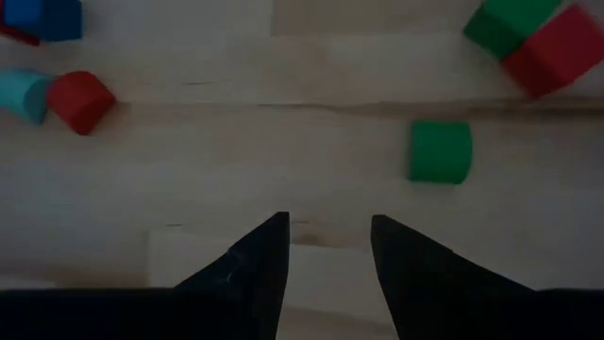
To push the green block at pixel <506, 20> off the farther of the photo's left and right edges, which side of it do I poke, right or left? right
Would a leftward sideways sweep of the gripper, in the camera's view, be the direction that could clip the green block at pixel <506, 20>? no
